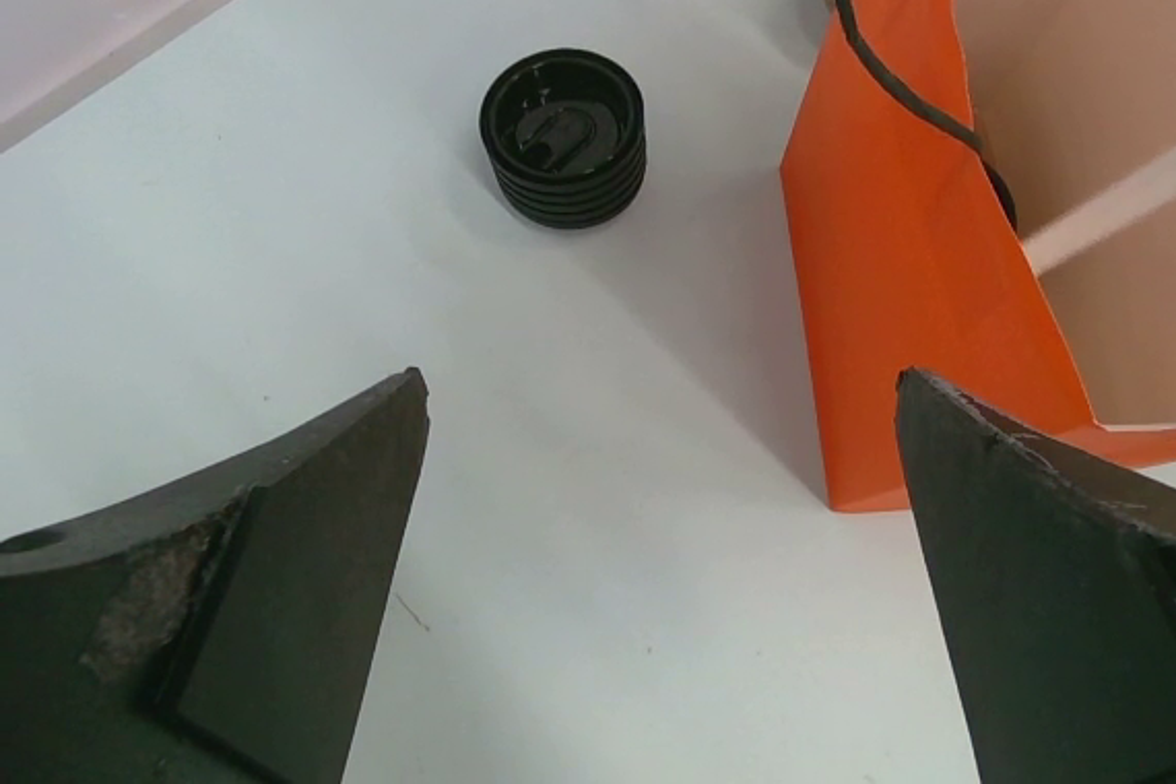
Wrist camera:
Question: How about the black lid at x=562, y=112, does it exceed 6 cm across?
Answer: yes

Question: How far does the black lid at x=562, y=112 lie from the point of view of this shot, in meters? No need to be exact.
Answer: The black lid at x=562, y=112 sits about 0.46 m away.

